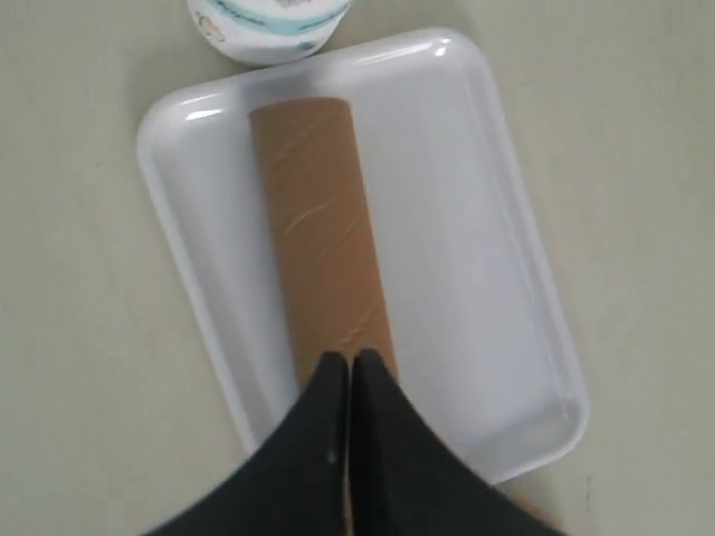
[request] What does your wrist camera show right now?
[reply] A brown cardboard tube is lying in a white rectangular tray, with dark gripper fingers reaching in from the bottom of the view.
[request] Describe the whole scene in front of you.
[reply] A shallow white tray with rounded corners sits at an angle on a pale beige surface, and a brown cardboard tube lies inside it. Part of a white object with teal markings is visible at the top edge, just beyond the tray. Dark gripper fingers come in from the bottom and cover the lower end of the tube.
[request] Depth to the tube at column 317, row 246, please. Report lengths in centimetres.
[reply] About 25.5 cm from the camera.
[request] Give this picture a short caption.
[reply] Cardboard tube in a white tray
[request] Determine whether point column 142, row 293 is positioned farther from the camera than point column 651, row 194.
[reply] no
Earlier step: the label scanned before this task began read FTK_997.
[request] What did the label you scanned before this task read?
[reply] The label read FTK_997.
